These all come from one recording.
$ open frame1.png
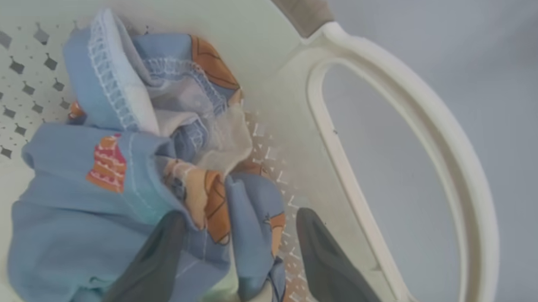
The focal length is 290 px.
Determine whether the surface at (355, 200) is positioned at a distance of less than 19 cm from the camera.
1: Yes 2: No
1
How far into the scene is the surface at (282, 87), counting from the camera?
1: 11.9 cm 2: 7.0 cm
1
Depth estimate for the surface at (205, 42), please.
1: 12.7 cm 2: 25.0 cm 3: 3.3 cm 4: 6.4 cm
1
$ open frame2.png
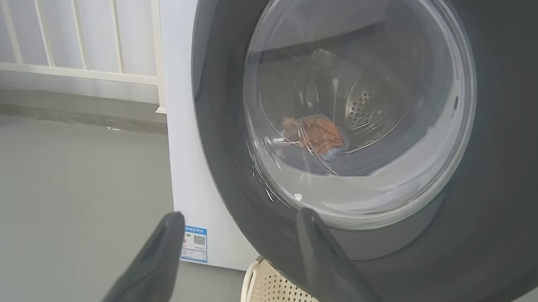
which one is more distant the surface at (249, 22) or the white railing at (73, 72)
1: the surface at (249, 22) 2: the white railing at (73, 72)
2
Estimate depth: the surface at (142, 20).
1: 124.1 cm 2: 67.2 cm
1
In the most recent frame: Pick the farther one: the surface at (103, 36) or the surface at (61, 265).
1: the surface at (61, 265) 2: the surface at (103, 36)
2
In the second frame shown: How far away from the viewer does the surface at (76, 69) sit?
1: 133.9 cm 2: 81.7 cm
1
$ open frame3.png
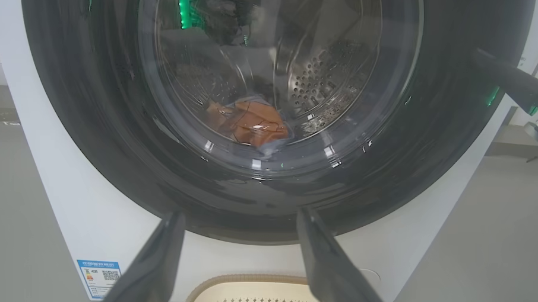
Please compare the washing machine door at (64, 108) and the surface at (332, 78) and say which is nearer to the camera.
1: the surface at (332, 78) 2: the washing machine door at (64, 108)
2
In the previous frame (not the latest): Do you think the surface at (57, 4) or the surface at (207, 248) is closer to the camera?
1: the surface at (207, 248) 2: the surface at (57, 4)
1
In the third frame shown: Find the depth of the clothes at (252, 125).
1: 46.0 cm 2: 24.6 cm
1
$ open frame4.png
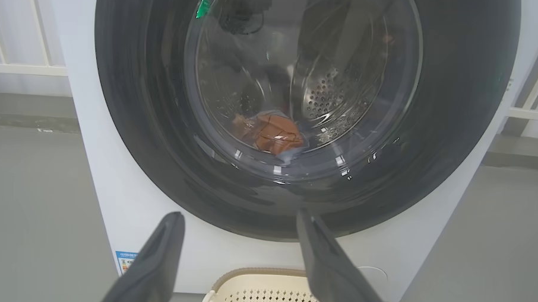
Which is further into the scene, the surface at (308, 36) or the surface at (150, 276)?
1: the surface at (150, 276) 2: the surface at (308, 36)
2
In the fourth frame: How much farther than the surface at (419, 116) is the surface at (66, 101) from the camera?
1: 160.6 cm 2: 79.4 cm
2
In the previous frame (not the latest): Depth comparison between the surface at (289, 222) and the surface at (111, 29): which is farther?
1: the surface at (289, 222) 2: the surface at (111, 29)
1
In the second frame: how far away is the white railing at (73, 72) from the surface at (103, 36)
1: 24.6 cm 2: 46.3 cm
1
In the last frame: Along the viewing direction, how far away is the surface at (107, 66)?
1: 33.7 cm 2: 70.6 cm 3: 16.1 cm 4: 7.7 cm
1
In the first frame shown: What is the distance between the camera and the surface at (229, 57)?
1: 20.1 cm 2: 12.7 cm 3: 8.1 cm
2
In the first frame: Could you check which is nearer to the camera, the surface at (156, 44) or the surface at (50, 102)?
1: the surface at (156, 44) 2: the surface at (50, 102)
1
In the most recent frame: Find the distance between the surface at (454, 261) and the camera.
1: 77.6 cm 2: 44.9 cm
1
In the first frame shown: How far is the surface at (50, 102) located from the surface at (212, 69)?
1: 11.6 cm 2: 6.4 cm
1
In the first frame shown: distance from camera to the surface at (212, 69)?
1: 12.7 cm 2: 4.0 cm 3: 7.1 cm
1
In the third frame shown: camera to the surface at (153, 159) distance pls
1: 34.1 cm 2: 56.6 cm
1
